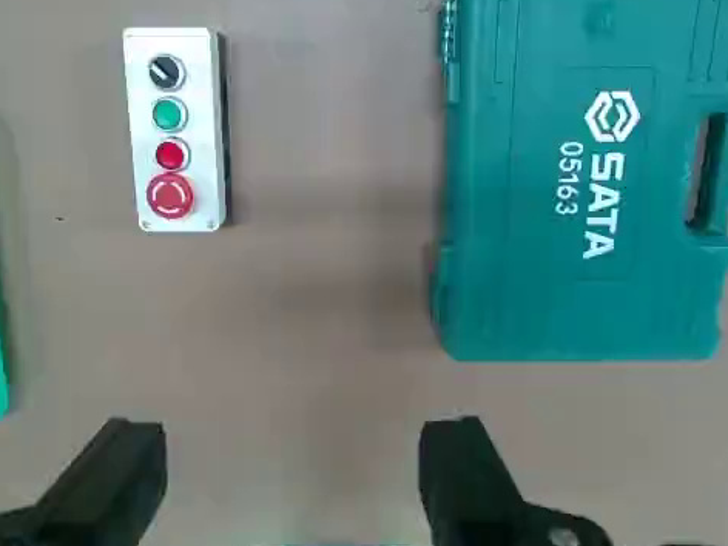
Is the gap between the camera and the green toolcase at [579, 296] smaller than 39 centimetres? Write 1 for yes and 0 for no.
0
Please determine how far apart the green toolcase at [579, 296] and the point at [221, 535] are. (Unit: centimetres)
I'd say 48.6 centimetres.
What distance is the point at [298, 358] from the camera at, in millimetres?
Depth: 633 millimetres.
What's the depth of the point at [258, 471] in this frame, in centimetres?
Around 67.7 centimetres.
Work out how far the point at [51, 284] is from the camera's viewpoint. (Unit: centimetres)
Around 59.7 centimetres.
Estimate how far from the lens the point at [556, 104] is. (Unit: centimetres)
About 48.4 centimetres from the camera.
